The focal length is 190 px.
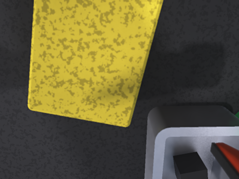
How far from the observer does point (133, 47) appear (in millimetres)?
109

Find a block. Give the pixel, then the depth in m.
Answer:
(189, 166), 0.164 m

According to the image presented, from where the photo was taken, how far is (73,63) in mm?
112

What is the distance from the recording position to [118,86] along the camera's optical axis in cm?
11.7

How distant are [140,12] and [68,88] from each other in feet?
0.197

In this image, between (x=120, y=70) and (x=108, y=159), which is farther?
(x=108, y=159)

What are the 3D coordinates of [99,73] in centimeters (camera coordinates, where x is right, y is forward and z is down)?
(-1.2, 11.4, -1.0)

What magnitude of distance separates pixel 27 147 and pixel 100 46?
127 millimetres

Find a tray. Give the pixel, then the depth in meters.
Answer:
[192,125], 0.134 meters

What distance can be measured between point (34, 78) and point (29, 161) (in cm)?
10.8

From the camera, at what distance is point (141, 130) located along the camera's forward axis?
17.4 cm

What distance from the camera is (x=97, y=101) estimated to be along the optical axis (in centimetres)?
12.0

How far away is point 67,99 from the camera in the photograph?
120 millimetres

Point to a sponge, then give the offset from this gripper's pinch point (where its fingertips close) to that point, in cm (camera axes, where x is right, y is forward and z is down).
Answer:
(90, 57), offset (-0.7, 1.9, -4.6)

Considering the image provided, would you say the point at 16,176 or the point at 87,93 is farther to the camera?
the point at 16,176

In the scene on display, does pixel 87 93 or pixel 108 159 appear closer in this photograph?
pixel 87 93

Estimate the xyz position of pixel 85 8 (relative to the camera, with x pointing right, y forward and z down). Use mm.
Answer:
(-18, 102, -43)

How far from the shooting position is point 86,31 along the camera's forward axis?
10.6 centimetres

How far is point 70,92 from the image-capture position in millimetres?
118

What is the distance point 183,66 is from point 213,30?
0.111ft
